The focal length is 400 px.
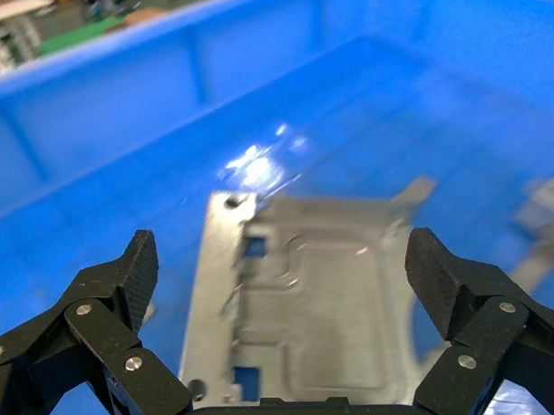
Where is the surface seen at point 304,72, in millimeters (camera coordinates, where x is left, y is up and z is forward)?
(-34, 174, 516)

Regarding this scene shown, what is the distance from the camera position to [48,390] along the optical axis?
96 millimetres

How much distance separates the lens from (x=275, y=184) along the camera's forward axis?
37.3 centimetres

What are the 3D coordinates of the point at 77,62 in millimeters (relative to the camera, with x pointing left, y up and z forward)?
(165, 121, 318)

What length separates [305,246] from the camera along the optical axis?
0.305 meters

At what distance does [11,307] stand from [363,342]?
0.256m

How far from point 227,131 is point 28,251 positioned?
0.741 ft

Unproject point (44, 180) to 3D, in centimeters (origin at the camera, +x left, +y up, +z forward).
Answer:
(21.8, 2.5, 35.7)

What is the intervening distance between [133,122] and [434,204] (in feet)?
0.972

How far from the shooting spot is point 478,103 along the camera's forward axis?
0.460 m

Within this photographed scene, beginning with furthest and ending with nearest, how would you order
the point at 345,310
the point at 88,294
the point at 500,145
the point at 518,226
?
the point at 500,145 > the point at 518,226 > the point at 345,310 > the point at 88,294

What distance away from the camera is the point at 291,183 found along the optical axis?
373 mm

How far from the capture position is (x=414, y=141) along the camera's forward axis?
1.361 feet

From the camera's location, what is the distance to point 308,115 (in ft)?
1.475

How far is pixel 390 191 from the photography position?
36.4cm

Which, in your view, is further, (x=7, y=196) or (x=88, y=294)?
(x=7, y=196)

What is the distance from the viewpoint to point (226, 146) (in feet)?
1.355

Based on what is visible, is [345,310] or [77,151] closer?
[345,310]

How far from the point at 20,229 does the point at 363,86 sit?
1.327ft

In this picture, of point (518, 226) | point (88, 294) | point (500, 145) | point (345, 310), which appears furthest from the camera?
point (500, 145)

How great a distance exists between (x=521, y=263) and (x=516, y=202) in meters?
0.069

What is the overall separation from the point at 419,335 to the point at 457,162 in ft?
0.658

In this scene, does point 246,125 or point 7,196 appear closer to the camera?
point 7,196
